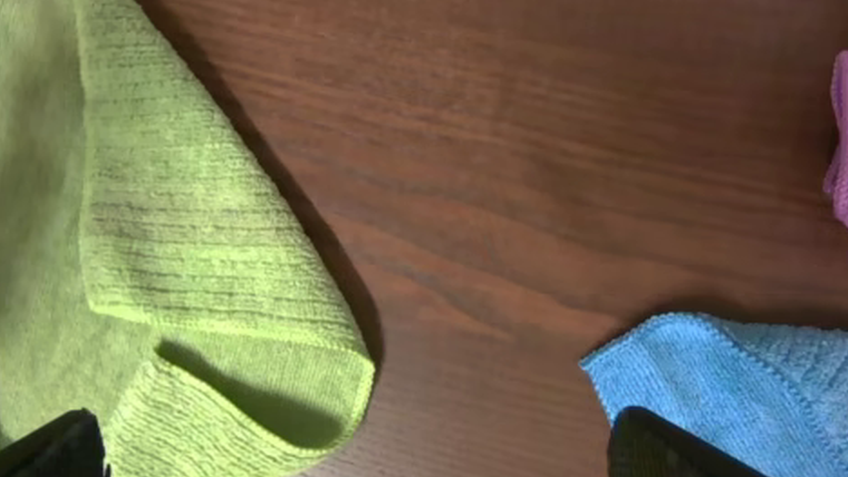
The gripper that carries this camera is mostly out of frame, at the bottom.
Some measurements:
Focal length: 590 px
Question: How far does the blue cloth near 785,394 sit to either side of the jaws? Answer in a sentence.
Answer: The arm's lateral step to align the jaws with the blue cloth near 785,394 is 16.4 cm right.

Question: Is 30 cm more than the distance from the fingertips to the green cloth near 57,196? Return a boolean.
Answer: true

Question: Given the gripper's current pointing direction, how far ahead of the fingertips is the blue cloth near 785,394? Answer in a sentence.
Answer: The axial distance from the jaws to the blue cloth near 785,394 is 10.5 cm.

